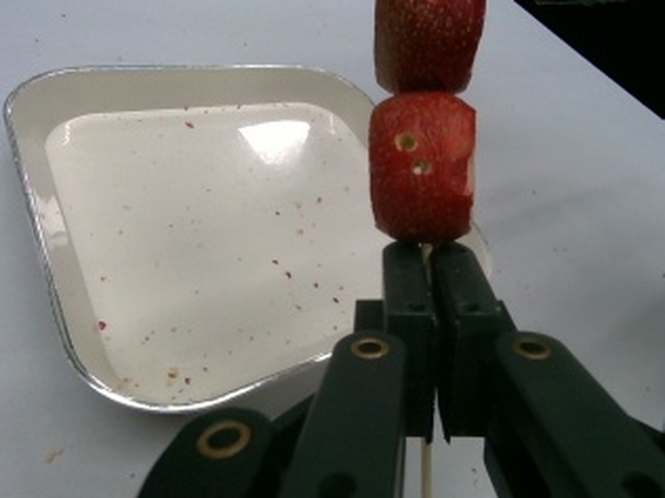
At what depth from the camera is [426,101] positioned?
0.284 ft

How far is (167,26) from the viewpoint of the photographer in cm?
26.3

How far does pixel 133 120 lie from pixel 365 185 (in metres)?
0.104

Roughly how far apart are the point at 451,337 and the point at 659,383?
6.79 inches

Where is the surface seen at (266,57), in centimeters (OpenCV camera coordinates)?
(-3.8, -11.2, 27.1)

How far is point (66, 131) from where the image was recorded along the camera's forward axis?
190mm

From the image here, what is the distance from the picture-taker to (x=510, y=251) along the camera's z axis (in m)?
0.217

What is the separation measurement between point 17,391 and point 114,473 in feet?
0.113

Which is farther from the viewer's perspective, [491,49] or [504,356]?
[491,49]

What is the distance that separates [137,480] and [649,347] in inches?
8.34

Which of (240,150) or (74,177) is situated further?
(240,150)

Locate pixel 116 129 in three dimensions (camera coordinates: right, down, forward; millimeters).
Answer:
(-88, -49, 197)

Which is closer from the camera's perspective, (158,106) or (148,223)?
(148,223)

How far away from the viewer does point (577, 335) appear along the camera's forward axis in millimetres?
192

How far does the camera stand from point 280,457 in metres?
0.061

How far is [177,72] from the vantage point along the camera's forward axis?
20.8cm

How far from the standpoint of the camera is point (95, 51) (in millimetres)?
231
